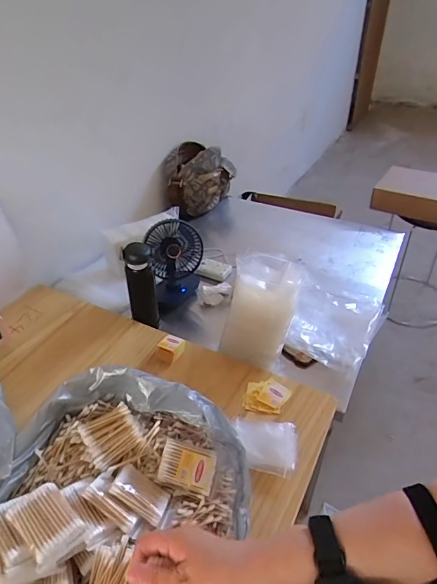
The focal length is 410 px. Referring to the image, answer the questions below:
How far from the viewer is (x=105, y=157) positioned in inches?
53.74

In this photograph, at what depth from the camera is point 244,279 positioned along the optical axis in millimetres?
799

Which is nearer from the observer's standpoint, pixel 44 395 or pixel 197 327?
pixel 44 395

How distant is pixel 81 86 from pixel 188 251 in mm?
548

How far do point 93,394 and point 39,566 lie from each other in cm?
22.4

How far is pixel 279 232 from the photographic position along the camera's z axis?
1526 millimetres

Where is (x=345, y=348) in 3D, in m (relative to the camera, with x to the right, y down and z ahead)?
(0.281, 0.124, 0.911)

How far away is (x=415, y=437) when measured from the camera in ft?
4.253

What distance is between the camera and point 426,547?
1.245 ft

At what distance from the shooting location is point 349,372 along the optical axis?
881mm

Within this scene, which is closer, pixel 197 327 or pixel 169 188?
pixel 197 327

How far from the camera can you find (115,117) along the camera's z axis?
1.233 m

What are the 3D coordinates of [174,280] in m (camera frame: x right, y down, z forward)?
(-0.115, -0.031, 1.083)

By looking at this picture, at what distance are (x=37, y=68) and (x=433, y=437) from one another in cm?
157.5

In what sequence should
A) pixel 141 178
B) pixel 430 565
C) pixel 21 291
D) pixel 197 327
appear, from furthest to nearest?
pixel 141 178, pixel 197 327, pixel 21 291, pixel 430 565

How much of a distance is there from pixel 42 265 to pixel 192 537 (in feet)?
2.825

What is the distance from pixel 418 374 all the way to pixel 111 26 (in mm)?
1462

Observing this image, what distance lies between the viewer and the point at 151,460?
1.885ft

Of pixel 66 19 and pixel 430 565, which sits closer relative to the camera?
pixel 430 565

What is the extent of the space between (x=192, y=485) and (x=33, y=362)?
0.470 m

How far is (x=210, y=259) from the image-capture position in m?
1.263

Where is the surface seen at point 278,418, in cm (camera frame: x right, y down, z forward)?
(10.7, 22.3, 73.1)

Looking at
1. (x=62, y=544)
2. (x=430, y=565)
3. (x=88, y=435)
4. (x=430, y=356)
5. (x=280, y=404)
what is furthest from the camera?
(x=430, y=356)
